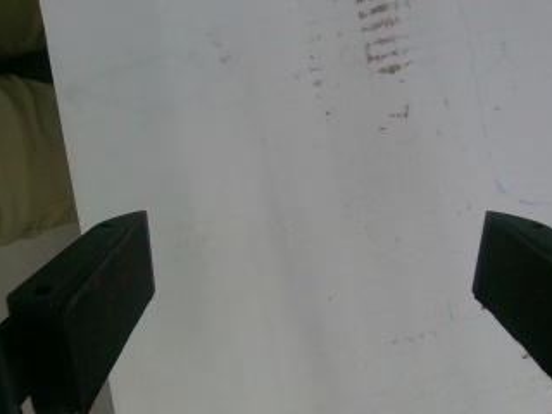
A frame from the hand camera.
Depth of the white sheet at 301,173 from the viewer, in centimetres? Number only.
27
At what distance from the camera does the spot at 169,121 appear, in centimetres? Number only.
27
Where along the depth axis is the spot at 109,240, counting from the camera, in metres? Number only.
0.08
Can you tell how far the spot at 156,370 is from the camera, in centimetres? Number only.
27
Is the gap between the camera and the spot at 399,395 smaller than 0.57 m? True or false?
true
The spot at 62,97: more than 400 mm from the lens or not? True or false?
false
